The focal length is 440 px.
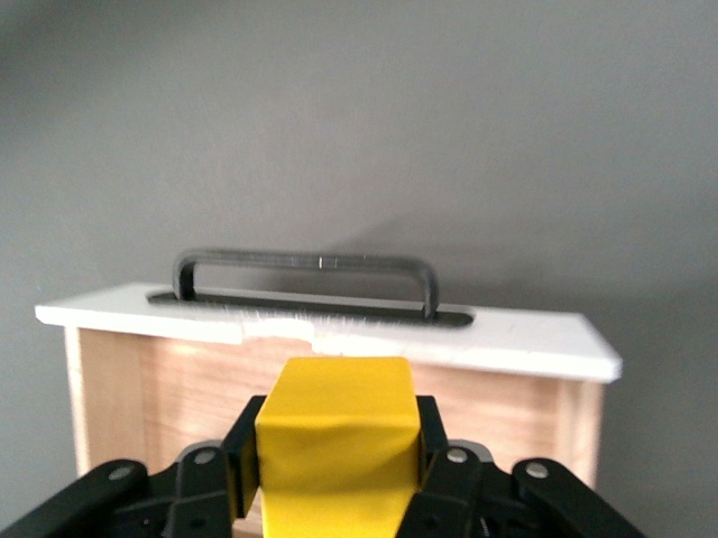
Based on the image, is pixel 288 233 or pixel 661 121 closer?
pixel 661 121

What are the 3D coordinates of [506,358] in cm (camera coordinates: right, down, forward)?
(6.9, 4.2, 20.6)

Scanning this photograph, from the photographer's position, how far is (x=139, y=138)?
1.366 ft

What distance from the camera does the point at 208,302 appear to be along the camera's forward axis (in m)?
0.280

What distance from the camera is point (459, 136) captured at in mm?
350

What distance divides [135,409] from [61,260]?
0.233 m

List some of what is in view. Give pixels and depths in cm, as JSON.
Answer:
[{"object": "small bright yellow cube block", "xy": [332, 432], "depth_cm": 12.5}]

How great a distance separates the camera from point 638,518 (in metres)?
0.382

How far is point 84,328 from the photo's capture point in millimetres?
293

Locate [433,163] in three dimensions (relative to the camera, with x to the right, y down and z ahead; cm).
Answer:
(5.9, -8.9, 35.9)

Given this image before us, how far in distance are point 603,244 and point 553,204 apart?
0.050 metres

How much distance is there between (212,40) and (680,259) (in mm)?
427

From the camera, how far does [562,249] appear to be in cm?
35.0

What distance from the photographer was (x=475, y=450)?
142mm

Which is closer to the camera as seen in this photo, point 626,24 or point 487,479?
point 487,479

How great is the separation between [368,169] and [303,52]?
113mm

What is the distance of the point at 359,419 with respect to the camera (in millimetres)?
126

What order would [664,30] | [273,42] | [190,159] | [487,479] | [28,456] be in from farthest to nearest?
[28,456] > [190,159] > [273,42] > [664,30] > [487,479]
